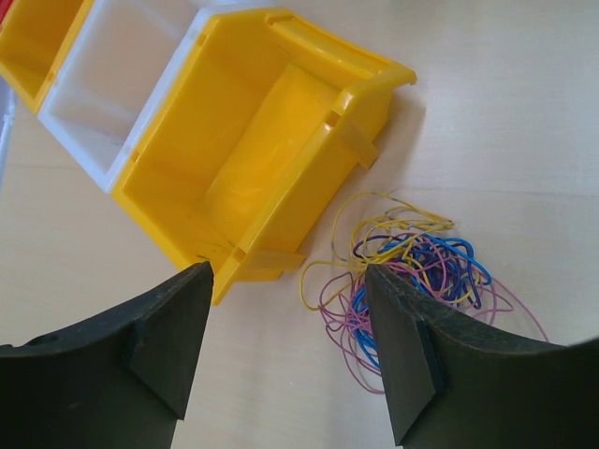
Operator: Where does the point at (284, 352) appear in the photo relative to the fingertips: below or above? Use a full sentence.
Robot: The point at (284, 352) appears below the fingertips in the photo.
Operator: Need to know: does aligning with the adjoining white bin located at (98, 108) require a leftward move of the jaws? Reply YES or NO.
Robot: YES.
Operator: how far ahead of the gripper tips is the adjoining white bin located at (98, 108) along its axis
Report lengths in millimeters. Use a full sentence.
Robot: To be level with the adjoining white bin located at (98, 108), the gripper must still advance 205 millimeters.
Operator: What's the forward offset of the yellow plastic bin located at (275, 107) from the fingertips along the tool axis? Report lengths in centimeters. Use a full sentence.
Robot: The forward distance from the fingertips along the gripper's pointing direction to the yellow plastic bin located at (275, 107) is 17.8 centimeters.
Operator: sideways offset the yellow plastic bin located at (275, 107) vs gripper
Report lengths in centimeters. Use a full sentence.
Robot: Measured sideways from the fingers, the position of the yellow plastic bin located at (275, 107) is 1.5 centimeters left.
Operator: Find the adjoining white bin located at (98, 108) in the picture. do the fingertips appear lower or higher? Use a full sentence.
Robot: In the picture, the fingertips appear lower than the adjoining white bin located at (98, 108).
